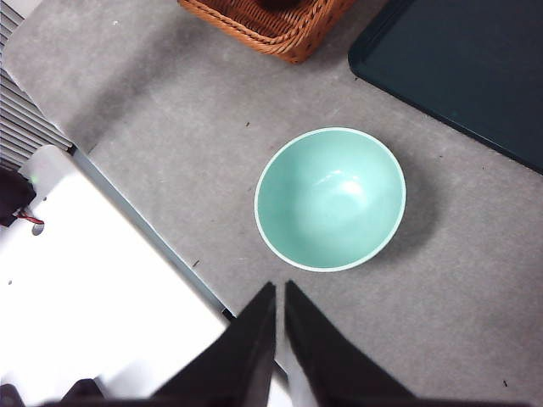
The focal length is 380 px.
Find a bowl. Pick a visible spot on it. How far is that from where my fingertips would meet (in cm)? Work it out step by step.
Where the fingertips would meet: at (281, 294), depth ≈ 12.3 cm
Bowl: at (330, 199), depth ≈ 35.3 cm
Forward = object depth - fingertip depth = 35.3 - 12.3 = 23.0 cm
Right of the fingertips ≈ 4.7 cm
Down from the fingertips ≈ -3.2 cm
Straight-line distance = √(forward² + right² + down²) = √(23.0² + 4.7² + (-3.2)²) = 23.7 cm
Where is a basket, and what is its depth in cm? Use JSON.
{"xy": [272, 21], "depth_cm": 44.2}
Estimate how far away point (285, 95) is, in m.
0.412
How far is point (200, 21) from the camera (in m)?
0.494
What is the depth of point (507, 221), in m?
0.300
